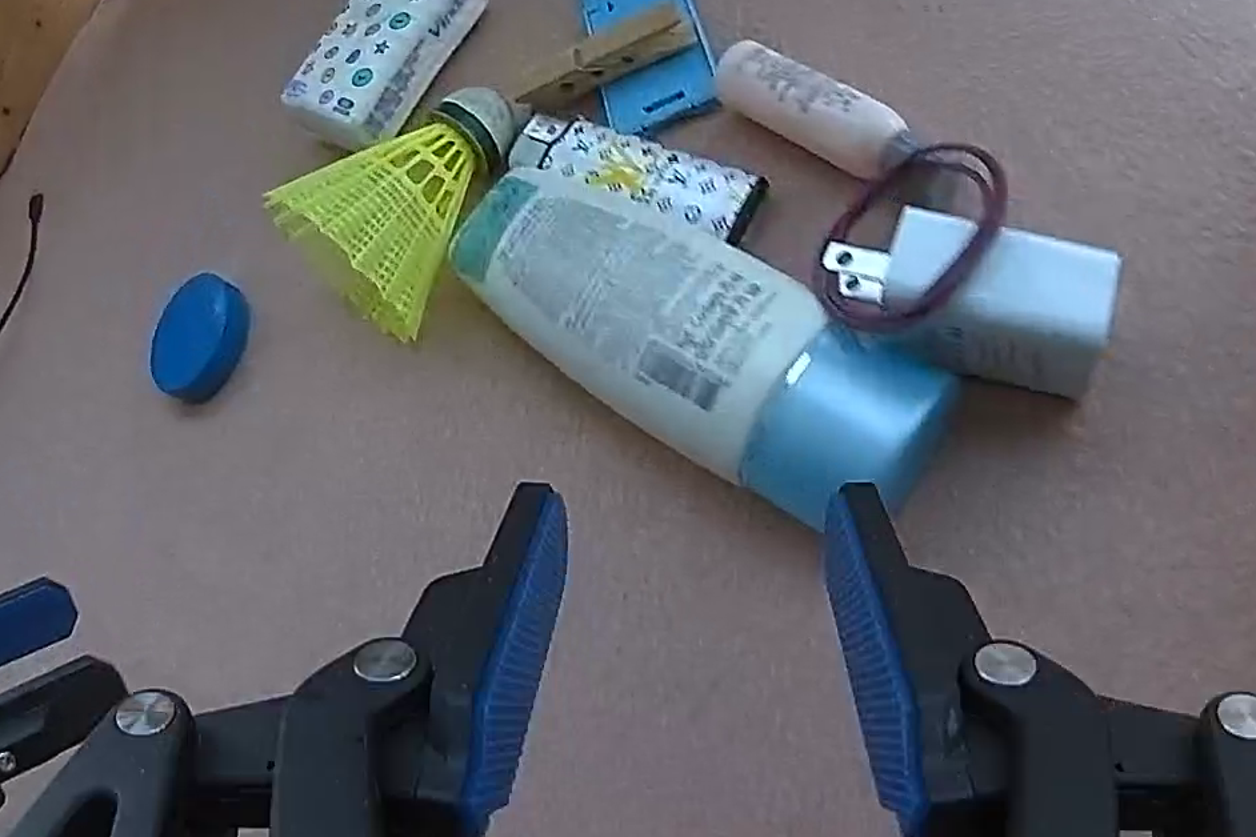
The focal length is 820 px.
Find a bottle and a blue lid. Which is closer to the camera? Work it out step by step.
Bottle: at (676, 328), depth ≈ 18.0 cm
Blue lid: at (855, 413), depth ≈ 15.7 cm
Comparison: 15.7 < 18.0
Closer: blue lid
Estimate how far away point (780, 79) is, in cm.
20.9
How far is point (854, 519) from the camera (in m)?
0.109
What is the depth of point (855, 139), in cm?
19.8
